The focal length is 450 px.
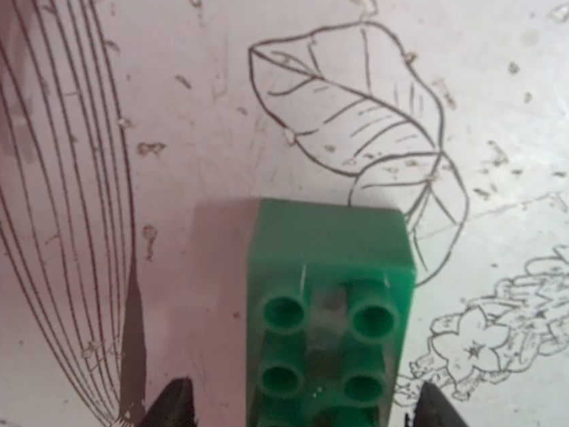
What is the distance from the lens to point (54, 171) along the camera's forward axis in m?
0.104

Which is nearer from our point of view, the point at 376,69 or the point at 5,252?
the point at 376,69

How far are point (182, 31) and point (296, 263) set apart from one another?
0.047 metres

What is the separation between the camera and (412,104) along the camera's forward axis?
0.287 feet

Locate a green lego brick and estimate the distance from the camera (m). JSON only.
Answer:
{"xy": [331, 317], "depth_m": 0.089}

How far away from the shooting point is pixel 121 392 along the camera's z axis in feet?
0.453

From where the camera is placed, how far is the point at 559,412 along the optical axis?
0.125 meters

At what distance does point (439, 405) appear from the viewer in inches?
3.52

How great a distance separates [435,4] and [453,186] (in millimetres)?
36

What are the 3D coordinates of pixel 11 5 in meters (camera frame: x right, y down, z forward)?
(-0.053, -0.038, 0.086)

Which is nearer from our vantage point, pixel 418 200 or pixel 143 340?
pixel 418 200

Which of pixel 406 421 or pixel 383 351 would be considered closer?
pixel 383 351

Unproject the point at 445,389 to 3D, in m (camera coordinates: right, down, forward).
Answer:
(0.043, 0.043, 0.125)

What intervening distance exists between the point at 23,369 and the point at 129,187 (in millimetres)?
69

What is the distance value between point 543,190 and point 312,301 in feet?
0.175

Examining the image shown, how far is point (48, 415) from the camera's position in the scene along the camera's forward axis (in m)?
0.147

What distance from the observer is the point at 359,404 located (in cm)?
9.1

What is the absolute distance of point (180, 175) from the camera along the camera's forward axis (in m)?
0.101
